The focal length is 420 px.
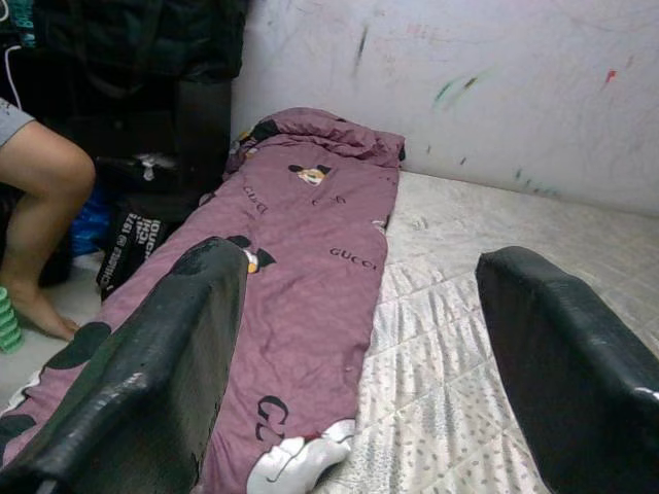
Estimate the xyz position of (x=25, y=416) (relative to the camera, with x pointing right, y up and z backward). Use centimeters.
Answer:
(-33.6, -19.2, -46.2)

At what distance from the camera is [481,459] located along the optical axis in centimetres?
51.5

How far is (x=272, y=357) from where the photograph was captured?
58.0 cm

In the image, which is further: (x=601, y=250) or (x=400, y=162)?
(x=400, y=162)

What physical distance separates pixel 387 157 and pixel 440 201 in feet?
0.695

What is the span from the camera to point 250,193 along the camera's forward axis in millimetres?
1006

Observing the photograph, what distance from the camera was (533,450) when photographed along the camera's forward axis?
0.077 meters

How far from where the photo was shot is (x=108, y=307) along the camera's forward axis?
64.2 centimetres

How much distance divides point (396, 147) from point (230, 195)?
22.06 inches

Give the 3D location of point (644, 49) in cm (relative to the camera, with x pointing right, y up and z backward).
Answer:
(89.1, 54.6, -119.2)

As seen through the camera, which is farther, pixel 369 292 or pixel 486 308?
pixel 369 292

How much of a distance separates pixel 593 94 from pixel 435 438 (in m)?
1.201

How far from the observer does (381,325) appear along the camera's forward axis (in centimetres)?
70.6

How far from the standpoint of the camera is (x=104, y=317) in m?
0.620

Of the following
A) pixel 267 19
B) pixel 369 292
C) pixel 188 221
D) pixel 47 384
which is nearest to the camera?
pixel 47 384

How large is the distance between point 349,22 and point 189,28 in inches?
20.53

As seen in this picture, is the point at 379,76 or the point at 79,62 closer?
the point at 79,62

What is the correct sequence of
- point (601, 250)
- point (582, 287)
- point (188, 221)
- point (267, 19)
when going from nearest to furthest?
1. point (582, 287)
2. point (188, 221)
3. point (601, 250)
4. point (267, 19)

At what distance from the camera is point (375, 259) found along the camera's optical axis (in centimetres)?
85.0

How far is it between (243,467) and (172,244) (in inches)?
20.21

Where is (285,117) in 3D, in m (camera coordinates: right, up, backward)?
(-0.143, 0.401, -1.349)

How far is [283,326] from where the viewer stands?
63.8cm

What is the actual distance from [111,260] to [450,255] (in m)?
0.892
